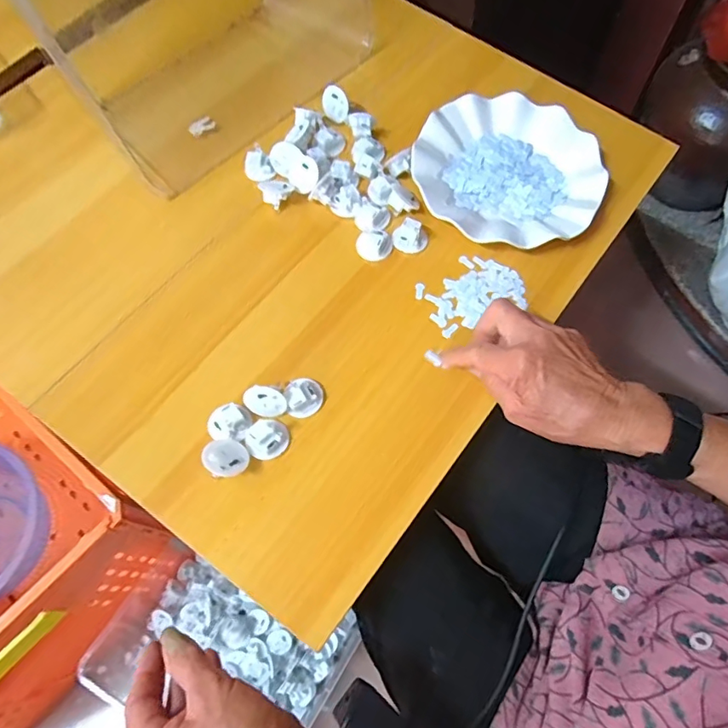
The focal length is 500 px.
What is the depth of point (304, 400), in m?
0.40
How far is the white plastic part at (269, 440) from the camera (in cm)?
39.4
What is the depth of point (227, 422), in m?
0.39
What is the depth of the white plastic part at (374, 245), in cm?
46.8
